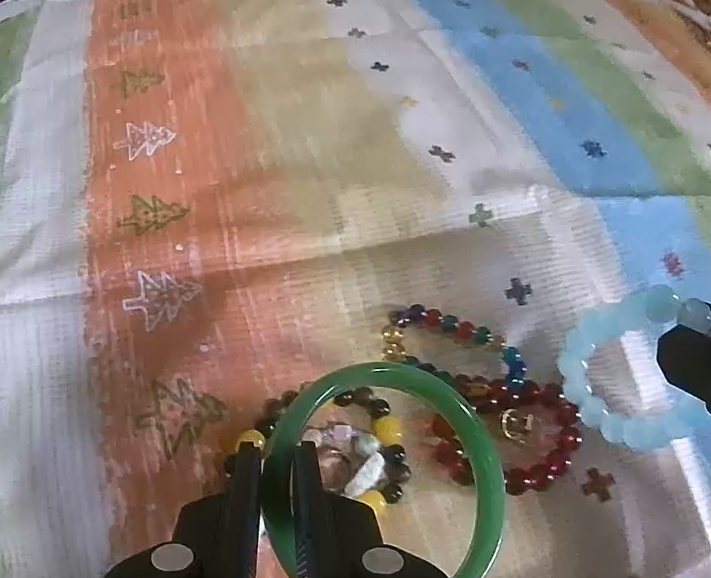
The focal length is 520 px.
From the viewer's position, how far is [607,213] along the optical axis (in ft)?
1.088

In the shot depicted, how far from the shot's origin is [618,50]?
0.510 meters

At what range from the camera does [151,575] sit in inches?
2.55

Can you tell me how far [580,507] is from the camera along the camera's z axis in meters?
0.226

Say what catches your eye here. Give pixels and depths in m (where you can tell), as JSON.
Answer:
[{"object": "multicoloured beaded bracelet", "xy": [445, 326]}, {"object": "pale pearl-like bracelet", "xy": [364, 466]}, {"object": "red beaded bracelet", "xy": [546, 445]}, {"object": "striped cloth", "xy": [63, 249], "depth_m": 0.266}, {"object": "green bangle", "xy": [483, 445]}]

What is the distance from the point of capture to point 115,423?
0.217 metres

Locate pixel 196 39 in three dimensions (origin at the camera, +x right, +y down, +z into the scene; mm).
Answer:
(-128, -217, 397)

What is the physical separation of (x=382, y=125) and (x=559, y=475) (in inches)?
9.88

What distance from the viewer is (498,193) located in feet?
1.072

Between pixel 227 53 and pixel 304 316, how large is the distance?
25.3 cm

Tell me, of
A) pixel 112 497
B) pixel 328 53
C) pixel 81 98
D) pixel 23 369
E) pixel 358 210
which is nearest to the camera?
pixel 112 497

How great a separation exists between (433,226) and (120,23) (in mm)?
348

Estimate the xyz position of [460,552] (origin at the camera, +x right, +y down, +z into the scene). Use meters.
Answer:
(0.051, 0.116, 0.211)

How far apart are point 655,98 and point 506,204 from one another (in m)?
0.302

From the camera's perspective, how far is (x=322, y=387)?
0.437ft

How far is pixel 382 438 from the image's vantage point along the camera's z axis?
23.4 cm

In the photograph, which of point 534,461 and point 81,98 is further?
point 81,98
